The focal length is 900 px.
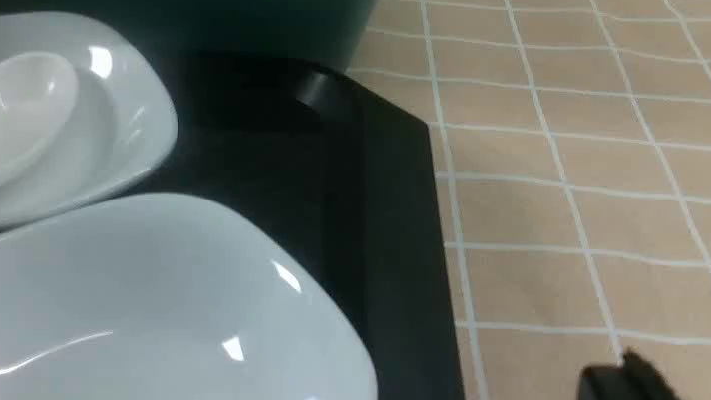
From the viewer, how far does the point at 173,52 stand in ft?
1.231

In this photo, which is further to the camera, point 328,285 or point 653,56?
point 653,56

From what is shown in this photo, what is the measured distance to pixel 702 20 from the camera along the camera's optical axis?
1.505 feet

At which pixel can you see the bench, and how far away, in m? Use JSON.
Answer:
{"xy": [661, 147], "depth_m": 0.374}

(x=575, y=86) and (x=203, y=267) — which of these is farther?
(x=575, y=86)

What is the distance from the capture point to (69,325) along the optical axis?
269 millimetres

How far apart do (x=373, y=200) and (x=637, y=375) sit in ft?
0.663

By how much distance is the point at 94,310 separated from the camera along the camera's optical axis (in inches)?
10.71

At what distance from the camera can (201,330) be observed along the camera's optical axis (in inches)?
10.68

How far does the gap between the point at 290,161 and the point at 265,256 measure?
0.088 meters

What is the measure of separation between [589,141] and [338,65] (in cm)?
11.1

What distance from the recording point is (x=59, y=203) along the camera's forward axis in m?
0.287

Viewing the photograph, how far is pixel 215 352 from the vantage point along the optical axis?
0.880 ft

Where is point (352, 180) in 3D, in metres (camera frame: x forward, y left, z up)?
(0.325, 0.001, 0.007)

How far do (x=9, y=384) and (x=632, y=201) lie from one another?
227 mm

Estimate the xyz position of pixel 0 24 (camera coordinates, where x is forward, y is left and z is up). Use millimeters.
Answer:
(343, 133, 66)

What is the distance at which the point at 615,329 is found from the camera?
0.295m
